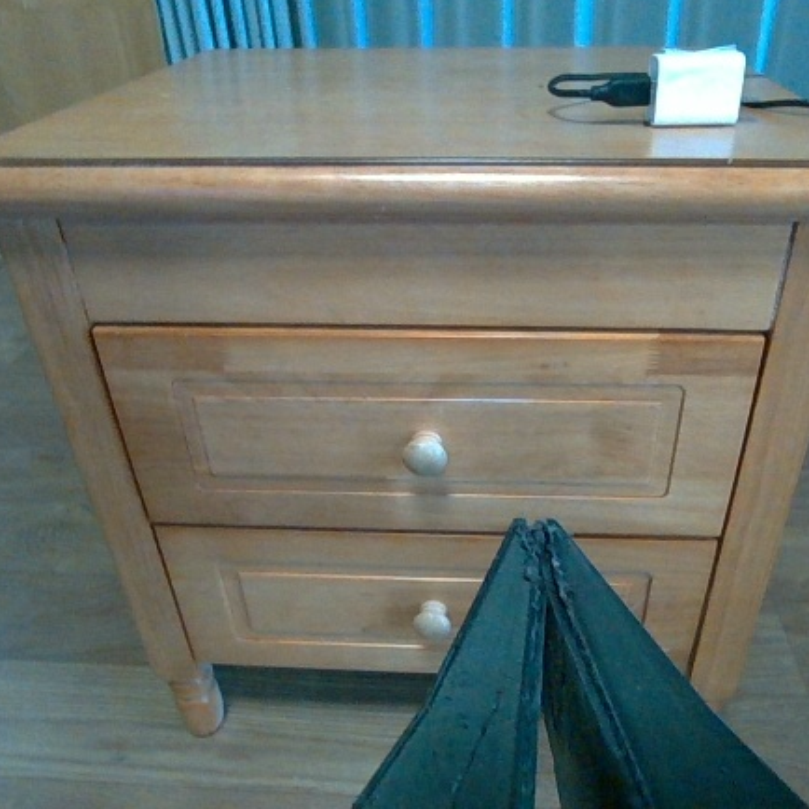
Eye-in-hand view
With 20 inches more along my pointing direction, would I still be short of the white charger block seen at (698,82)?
No.
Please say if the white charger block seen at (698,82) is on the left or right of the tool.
Right.
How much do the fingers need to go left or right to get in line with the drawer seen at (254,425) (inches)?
Left by 5.1 inches.
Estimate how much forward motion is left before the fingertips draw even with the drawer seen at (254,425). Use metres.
0.291 metres.
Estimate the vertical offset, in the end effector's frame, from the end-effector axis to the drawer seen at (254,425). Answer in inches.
Down by 7.1 inches.
